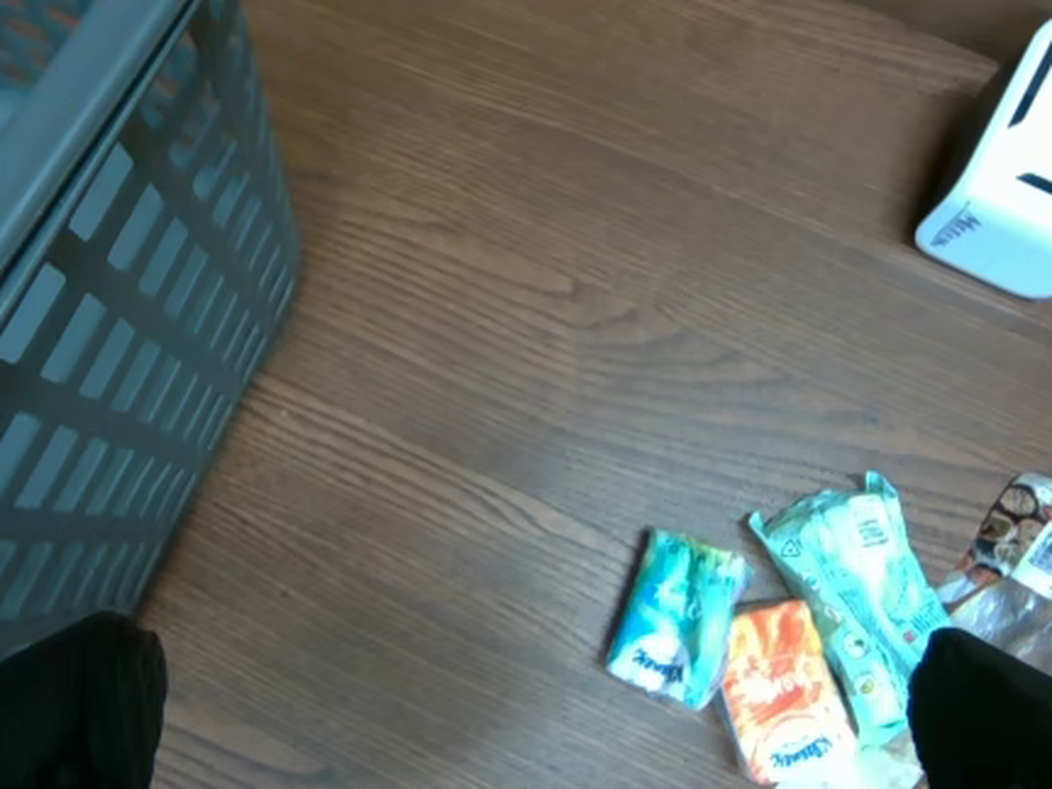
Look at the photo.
So which is further, the grey slatted basket at (25, 243) or the white barcode scanner at (1028, 223)? Answer in JSON.
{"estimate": "white barcode scanner"}
Checking: how far is the orange packet at (779, 685) from my camera right now (cm)? Answer in JSON.
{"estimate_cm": 38.0}
What's the grasp width for the orange packet at (779, 685) (cm)? Answer in JSON.
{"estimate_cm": 5.0}
Work out how far the orange packet at (779, 685) is from the grey slatted basket at (25, 243). (in cm) Answer in JSON.
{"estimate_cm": 35.8}
